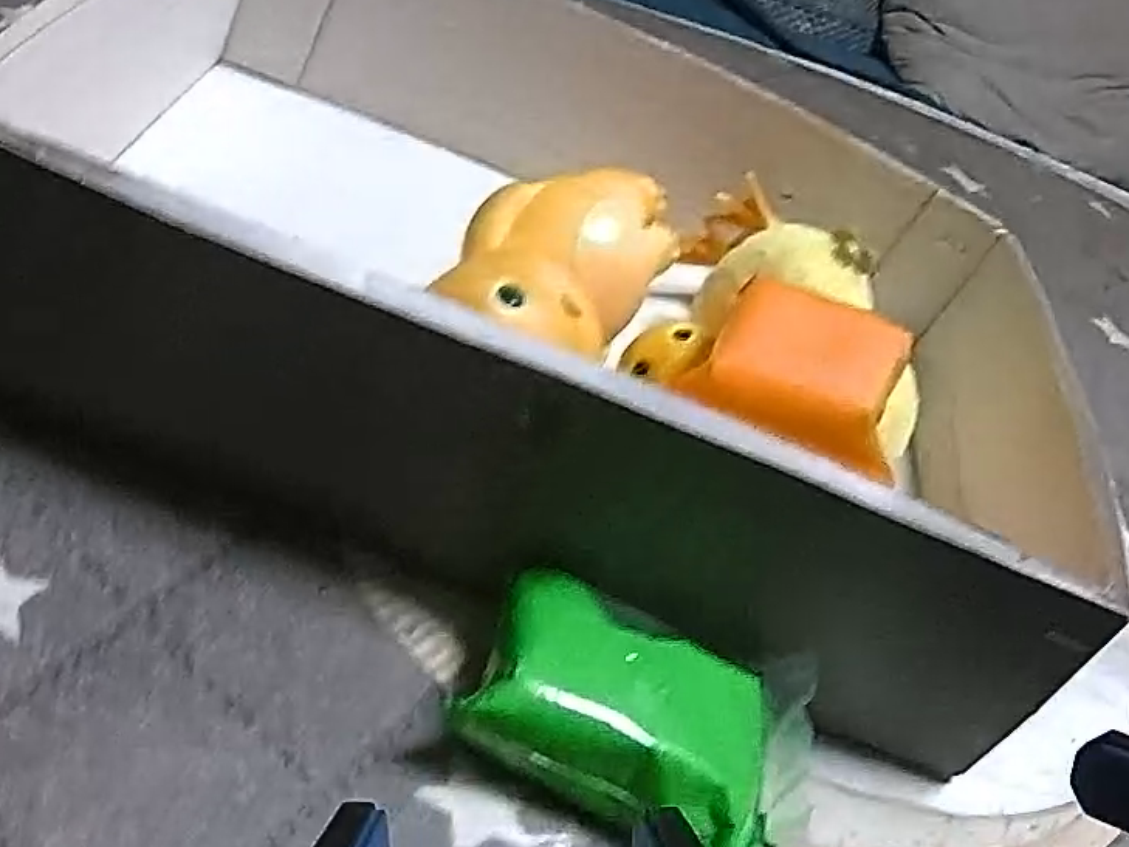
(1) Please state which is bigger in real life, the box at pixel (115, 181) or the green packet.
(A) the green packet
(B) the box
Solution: B
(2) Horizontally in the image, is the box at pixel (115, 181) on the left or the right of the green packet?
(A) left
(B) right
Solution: A
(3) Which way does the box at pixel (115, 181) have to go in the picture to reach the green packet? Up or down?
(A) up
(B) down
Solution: B
